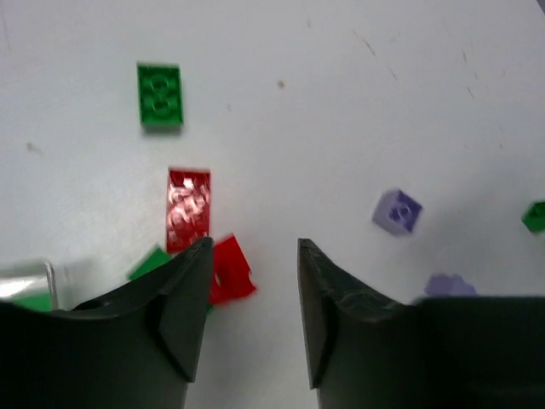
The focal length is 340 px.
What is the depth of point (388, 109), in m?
0.338
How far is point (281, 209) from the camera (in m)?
0.291
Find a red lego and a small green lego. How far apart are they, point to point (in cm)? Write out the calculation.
Red lego: at (188, 195), depth ≈ 25.1 cm
Small green lego: at (534, 216), depth ≈ 36.6 cm
Gap across the image ≈ 35.6 cm
Depth gap = 36.6 - 25.1 = 11.5 cm
Distance = sqrt(gap across the image^2 + depth gap^2) = sqrt(35.6^2 + 11.5^2) = 37.4 cm
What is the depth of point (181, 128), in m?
0.275
